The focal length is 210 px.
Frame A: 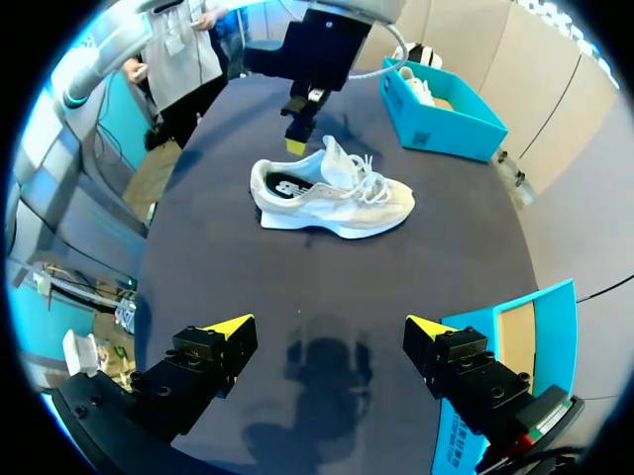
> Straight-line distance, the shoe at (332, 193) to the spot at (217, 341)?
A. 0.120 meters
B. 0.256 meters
B
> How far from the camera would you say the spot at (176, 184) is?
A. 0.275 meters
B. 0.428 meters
B
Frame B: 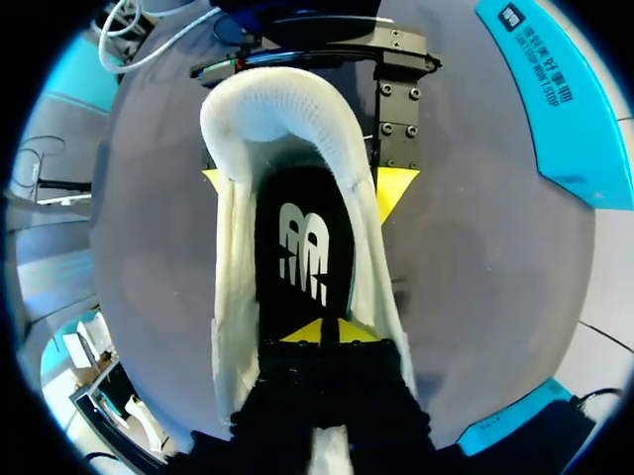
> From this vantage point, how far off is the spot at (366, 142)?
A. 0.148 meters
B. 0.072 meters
A
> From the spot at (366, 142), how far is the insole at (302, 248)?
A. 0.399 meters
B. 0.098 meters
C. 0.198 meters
B
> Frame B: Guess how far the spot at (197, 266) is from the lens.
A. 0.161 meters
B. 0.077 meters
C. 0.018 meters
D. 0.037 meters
A
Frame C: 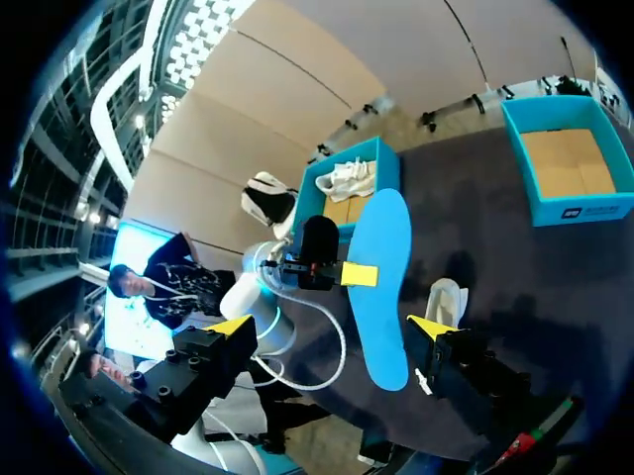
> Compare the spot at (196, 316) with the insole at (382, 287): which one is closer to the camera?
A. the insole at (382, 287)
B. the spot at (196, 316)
A
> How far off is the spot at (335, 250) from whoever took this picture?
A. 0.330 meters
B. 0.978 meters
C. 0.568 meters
A
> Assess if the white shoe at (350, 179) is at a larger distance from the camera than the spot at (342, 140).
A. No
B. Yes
A
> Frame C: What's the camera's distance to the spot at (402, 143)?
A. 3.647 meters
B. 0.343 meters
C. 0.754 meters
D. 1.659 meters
D
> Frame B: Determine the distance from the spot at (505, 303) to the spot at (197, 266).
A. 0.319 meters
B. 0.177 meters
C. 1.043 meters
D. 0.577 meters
A
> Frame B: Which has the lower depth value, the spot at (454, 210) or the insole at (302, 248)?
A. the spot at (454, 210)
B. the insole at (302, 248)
B
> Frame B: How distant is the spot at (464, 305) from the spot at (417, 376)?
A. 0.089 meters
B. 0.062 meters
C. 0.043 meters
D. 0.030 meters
A
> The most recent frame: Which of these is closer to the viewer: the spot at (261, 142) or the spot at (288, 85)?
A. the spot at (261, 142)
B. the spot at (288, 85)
B
